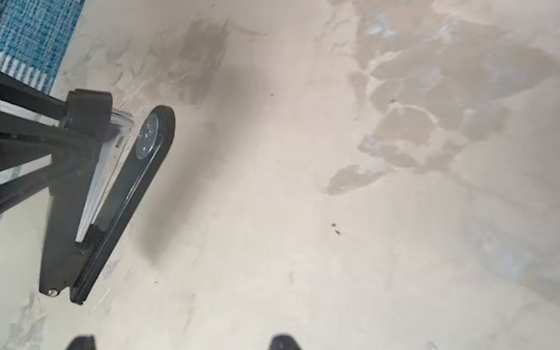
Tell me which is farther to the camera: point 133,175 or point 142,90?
point 142,90

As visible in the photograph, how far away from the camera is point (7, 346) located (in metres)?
0.474

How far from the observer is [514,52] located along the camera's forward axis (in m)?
0.222

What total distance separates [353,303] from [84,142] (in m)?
0.163

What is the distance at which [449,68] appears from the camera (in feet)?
0.779

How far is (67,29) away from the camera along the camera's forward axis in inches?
27.47

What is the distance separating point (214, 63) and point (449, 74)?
0.195 m

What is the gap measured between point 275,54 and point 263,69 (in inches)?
0.55

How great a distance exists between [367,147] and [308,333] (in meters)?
0.100

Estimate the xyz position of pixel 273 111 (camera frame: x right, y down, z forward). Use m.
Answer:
(-0.007, -0.043, 0.306)

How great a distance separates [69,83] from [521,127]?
568 mm

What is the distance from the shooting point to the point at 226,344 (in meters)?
0.280

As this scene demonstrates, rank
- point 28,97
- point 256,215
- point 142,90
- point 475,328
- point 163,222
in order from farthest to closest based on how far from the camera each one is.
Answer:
1. point 142,90
2. point 163,222
3. point 256,215
4. point 28,97
5. point 475,328

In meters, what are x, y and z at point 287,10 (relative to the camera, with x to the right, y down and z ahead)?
(0.004, -0.118, 0.324)

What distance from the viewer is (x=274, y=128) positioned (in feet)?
0.986

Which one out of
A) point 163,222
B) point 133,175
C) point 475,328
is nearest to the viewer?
point 475,328

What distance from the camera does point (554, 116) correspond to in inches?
8.14

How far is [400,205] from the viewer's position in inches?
9.28

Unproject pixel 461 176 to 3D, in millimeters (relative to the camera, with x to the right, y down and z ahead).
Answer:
(80, -1, 222)

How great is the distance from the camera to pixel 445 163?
0.748 ft

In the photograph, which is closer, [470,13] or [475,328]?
[475,328]

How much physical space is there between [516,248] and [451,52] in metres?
0.094

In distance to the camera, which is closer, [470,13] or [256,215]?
[470,13]
